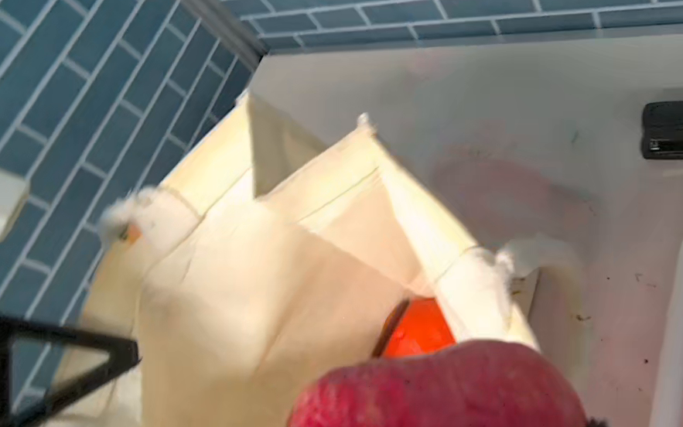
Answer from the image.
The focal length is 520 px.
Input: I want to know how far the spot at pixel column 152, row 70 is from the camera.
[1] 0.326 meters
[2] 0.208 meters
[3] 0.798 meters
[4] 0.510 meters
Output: [3]
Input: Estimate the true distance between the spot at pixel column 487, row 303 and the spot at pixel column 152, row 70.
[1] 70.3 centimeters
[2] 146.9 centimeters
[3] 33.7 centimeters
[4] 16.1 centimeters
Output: [1]
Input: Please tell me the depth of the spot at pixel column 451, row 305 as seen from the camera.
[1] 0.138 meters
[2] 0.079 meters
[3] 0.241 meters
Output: [3]
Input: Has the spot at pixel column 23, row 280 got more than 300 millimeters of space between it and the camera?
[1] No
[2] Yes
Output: [2]
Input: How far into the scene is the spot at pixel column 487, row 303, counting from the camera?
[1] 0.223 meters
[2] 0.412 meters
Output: [1]
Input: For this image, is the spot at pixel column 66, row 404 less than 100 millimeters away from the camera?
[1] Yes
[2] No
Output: [2]
